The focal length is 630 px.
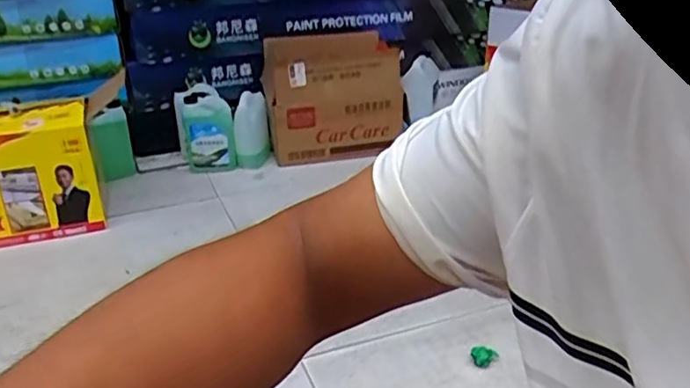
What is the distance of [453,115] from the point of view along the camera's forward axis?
0.323 meters

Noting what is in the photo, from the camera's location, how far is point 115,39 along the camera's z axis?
1694 mm

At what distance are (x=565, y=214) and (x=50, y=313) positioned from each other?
4.330 ft

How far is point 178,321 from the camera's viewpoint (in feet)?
0.927

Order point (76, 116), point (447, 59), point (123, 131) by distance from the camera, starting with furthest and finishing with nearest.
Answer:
1. point (447, 59)
2. point (123, 131)
3. point (76, 116)

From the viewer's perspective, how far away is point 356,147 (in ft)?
6.437

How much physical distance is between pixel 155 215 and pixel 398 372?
896mm

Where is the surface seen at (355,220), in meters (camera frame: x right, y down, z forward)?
(0.006, 0.015, 0.348)

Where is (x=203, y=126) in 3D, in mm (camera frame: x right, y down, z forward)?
(-407, -195, 1814)

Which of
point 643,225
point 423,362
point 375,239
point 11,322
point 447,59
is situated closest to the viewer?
point 643,225

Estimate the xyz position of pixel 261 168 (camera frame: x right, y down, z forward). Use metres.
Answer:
(-0.249, -0.076, 1.885)

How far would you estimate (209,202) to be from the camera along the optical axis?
1.758 m

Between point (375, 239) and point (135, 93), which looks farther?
point (135, 93)

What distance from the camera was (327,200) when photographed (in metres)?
0.371

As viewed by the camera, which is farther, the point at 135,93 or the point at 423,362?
the point at 135,93

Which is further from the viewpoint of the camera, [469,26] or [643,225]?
[469,26]

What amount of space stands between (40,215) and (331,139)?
0.824 m

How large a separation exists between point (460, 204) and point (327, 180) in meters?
1.641

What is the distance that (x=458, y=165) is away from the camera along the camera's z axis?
312 mm

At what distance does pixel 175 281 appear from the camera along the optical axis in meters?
0.314

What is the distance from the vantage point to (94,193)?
1.654m

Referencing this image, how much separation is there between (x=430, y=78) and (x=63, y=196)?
3.786 ft

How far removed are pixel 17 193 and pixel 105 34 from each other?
1.527 ft
